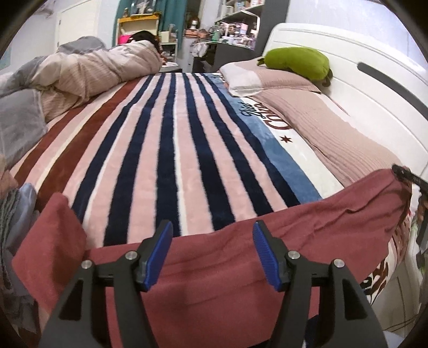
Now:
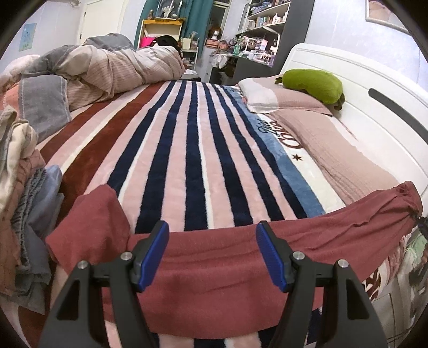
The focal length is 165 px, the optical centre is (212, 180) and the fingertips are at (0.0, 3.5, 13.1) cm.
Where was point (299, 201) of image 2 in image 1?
[291, 189]
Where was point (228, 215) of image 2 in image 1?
[205, 216]
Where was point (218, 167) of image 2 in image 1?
[193, 160]
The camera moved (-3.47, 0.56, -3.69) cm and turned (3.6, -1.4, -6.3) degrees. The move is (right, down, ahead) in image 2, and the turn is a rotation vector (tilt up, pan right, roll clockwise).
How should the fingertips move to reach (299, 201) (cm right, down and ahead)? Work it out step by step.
Match in image 1: (291, 189)
Lens distortion: too large to triangulate
Estimated depth ≈ 30.7 cm
Right of the camera ≈ 18.1 cm
Down from the camera ≈ 4.5 cm
From the fingertips = (right, down, depth) - fingertips = (18.1, 4.5, 30.7) - (0.0, 3.5, 13.1) = (18.1, 1.0, 17.6) cm
Between the fingers? no
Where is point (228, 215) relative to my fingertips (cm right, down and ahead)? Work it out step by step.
Match in image 1: (205, 216)
Lens distortion: small
Corrected for the turn = (205, 216) rotated by (-3.6, 1.4, 6.3) degrees = (204, 226)
Disparity in x = 204 - 228 = -24 px
Pixels from centre = 204 - 212 = -8 px
Depth = (focal length × move right - pixels from centre × move ahead) / disparity = (165 × (-3.47) - (-8) × (-3.69)) / (-24) = (-572.55 - 29.52) / (-24) = -602.07 / (-24) = 25.1 cm
Right of the camera ≈ 2.5 cm
Down from the camera ≈ 5.5 cm
From the fingertips = (right, down, depth) - fingertips = (2.5, 5.5, 25.1) - (0.0, 3.5, 13.1) = (2.5, 2.0, 12.0) cm
Between the fingers? no
